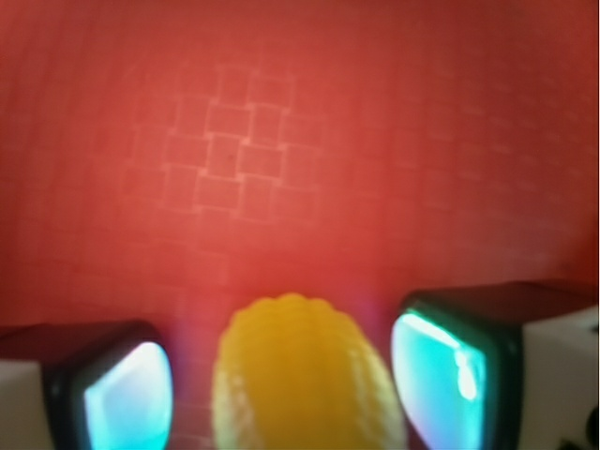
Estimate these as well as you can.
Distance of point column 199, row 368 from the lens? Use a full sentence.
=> In camera coordinates, point column 199, row 368 has a depth of 6.5cm.
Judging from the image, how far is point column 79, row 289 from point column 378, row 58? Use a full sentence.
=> The real-world distance between point column 79, row 289 and point column 378, row 58 is approximately 8.8cm.
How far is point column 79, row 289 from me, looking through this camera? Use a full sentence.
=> The distance from the camera to point column 79, row 289 is 6.5cm.
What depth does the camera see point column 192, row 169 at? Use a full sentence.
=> The distance from the camera to point column 192, row 169 is 6.9cm.
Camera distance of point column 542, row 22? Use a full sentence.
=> Point column 542, row 22 appears at a camera distance of 7.9cm.
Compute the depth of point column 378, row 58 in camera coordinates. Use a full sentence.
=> Point column 378, row 58 is at a depth of 7.4cm.
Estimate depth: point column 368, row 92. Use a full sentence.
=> The depth of point column 368, row 92 is 7.3cm.
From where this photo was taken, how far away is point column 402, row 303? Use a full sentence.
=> The camera sees point column 402, row 303 at a depth of 6.7cm.
